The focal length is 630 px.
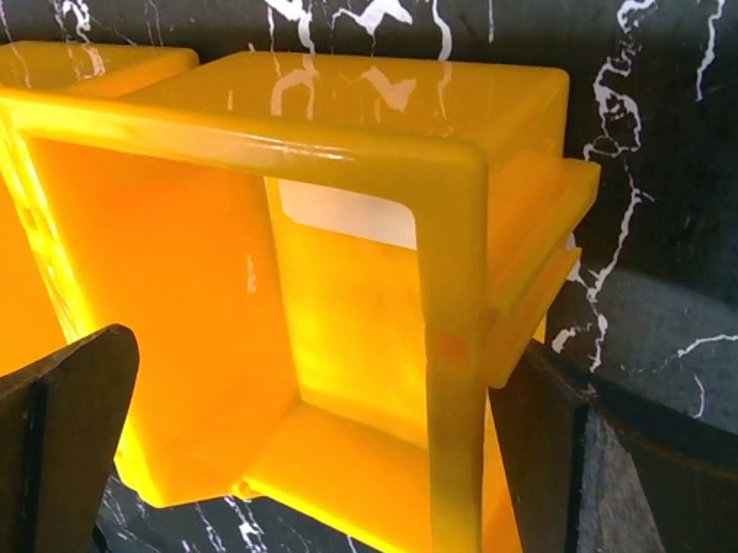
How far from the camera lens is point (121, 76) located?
17.3 centimetres

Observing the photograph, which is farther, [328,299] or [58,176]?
[328,299]

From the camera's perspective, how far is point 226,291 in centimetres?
21.4

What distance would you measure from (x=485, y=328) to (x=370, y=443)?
5.53 inches

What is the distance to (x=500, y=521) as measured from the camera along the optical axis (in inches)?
6.18

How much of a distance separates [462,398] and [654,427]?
0.041 m

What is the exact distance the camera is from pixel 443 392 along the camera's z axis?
0.122 m

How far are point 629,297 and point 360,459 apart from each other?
0.379 feet

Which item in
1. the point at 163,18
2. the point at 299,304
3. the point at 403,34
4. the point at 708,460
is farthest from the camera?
the point at 299,304

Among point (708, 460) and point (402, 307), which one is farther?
point (402, 307)

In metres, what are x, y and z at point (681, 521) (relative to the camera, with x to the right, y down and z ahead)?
(0.033, 0.026, 0.069)

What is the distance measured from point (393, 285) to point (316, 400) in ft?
0.238

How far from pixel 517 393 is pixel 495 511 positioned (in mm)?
45

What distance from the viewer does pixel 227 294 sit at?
8.47 inches

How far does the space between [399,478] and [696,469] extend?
6.74 inches

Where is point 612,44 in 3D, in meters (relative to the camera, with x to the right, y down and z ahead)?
(0.054, -0.051, 0.140)

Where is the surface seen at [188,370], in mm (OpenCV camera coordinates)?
(-61, 31, 209)

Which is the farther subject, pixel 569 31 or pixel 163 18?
pixel 163 18

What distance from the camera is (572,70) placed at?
148mm

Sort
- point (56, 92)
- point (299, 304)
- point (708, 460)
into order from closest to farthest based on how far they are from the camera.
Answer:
1. point (708, 460)
2. point (56, 92)
3. point (299, 304)

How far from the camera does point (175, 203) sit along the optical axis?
187 millimetres

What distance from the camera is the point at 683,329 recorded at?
16.6cm

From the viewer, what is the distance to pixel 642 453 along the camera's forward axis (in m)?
0.077
